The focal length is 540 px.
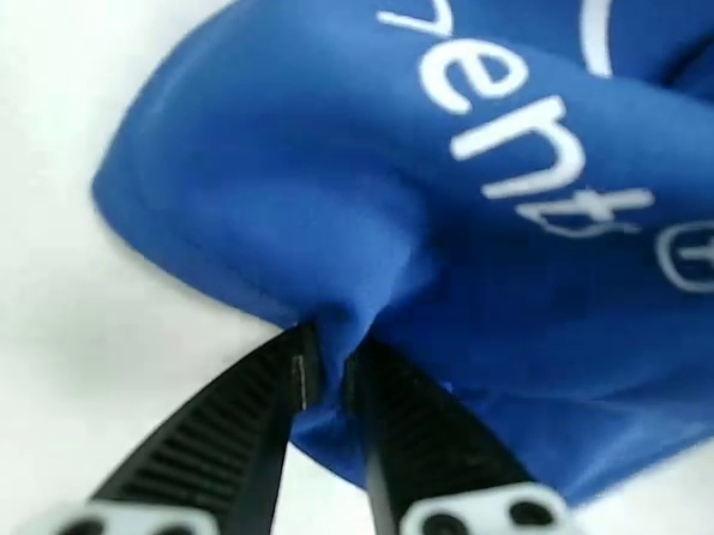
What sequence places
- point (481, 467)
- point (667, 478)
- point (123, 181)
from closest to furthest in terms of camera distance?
1. point (481, 467)
2. point (123, 181)
3. point (667, 478)

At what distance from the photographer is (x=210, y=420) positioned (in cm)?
9.7

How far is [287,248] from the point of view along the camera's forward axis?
12.1 centimetres

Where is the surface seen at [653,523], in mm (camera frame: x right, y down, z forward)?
(86, 74, 157)

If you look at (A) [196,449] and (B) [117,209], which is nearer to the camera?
(A) [196,449]

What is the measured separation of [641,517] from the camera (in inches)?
6.17

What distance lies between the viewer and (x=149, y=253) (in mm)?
128

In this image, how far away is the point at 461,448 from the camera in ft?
0.303

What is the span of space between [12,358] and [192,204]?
0.070 m

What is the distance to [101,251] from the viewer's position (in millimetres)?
130

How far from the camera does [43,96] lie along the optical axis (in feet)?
0.385

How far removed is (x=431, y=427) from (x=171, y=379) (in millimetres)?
77

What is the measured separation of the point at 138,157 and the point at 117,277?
0.034m

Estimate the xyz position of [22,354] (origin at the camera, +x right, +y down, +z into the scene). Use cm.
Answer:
(-8.7, 2.2, 14.0)

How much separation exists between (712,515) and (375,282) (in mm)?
123

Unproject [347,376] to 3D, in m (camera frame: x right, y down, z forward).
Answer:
(-0.002, 0.026, 0.130)

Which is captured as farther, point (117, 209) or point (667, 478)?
point (667, 478)

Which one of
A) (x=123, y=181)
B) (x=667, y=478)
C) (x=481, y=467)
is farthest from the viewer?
(x=667, y=478)

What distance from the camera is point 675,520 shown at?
0.515ft

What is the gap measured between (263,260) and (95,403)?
66 mm

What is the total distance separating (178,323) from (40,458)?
0.200 ft

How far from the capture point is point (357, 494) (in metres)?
0.156

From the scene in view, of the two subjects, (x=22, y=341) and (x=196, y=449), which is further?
(x=22, y=341)
